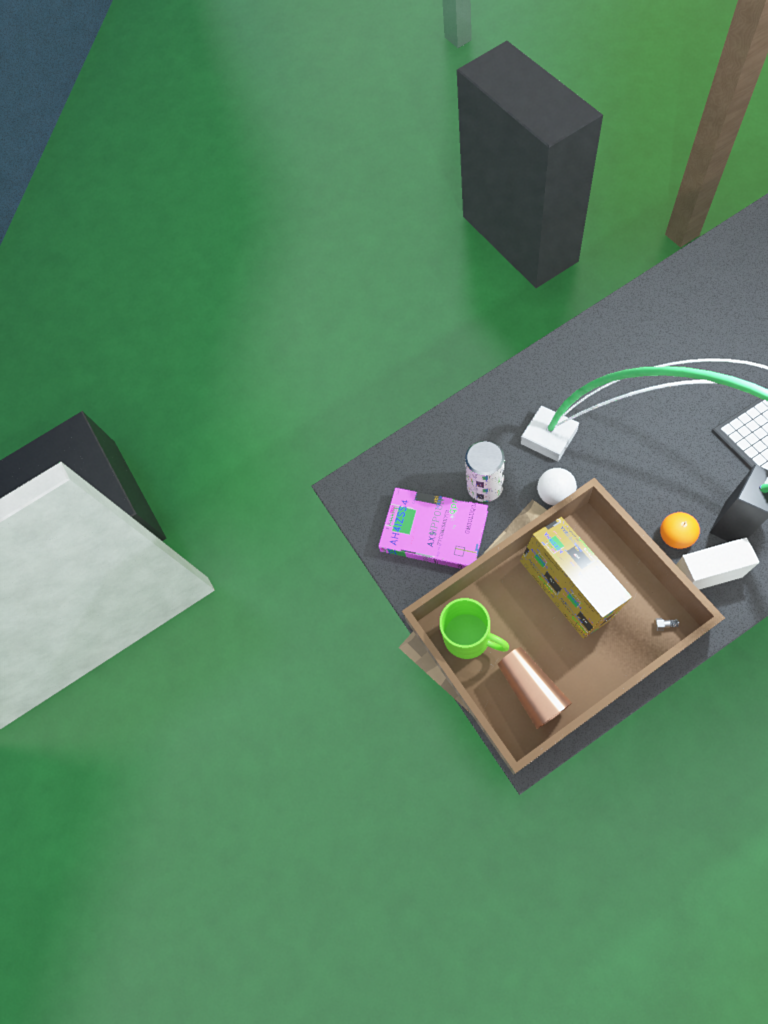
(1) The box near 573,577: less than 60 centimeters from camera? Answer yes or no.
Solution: no
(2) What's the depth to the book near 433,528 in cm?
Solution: 122.2 centimeters
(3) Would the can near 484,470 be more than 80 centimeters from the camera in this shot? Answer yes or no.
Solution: yes
